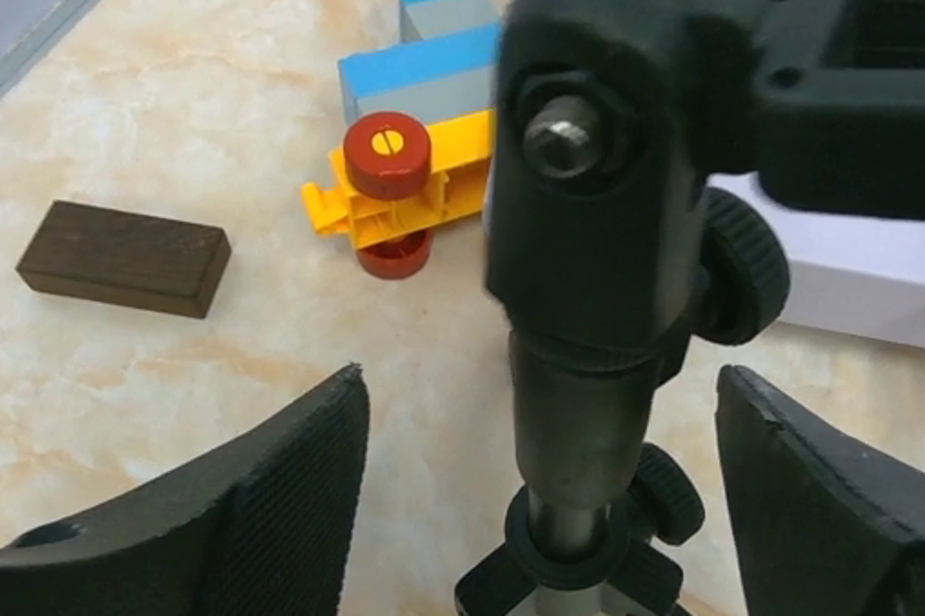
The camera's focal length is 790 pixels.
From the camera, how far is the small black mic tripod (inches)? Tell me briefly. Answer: Depth: 4.7 inches.
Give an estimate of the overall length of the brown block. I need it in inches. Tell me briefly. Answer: Looks like 2.5 inches.
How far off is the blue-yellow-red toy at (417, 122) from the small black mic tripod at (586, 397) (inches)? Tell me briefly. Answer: roughly 5.9 inches
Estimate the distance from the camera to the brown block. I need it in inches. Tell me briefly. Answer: Roughly 10.2 inches from the viewpoint.
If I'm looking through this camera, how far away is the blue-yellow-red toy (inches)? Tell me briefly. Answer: The blue-yellow-red toy sits about 9.6 inches away.
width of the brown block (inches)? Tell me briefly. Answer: Looks like 1.2 inches.
